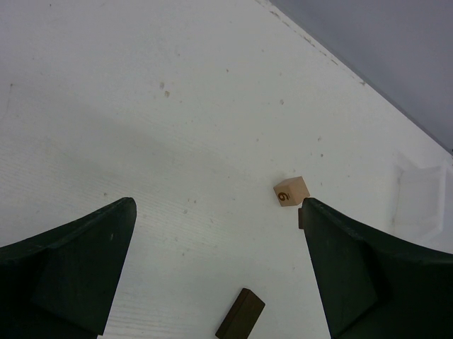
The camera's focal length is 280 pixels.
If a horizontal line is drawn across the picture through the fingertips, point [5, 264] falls below it.
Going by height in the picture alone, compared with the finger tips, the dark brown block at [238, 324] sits lower.
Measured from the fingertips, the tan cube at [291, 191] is 22.6 centimetres away.
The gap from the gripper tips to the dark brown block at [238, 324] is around 20.9 centimetres.
